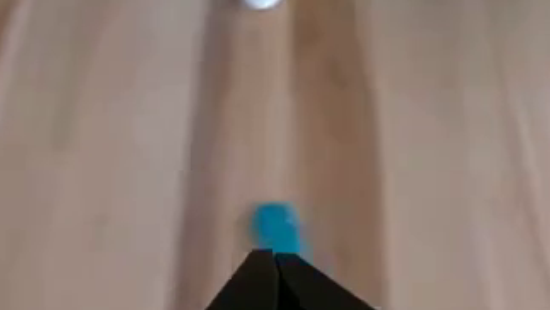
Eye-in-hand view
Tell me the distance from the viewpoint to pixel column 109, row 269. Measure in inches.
8
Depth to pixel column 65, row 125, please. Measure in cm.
23
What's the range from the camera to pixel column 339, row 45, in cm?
28
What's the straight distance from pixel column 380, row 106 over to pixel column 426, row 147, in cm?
3
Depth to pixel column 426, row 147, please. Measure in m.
0.26
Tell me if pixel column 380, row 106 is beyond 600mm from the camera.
No.
